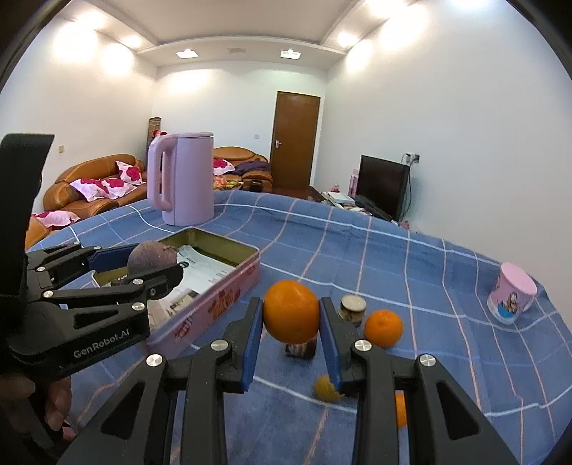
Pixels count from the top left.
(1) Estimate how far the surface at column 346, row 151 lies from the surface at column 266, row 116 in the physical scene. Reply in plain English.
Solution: My estimate is 1.94 meters.
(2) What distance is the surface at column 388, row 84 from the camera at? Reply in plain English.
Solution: 1.61 meters or so.
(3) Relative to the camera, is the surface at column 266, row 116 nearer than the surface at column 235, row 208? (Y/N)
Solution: N.
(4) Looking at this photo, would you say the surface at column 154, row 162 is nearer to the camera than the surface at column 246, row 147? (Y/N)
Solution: Y.
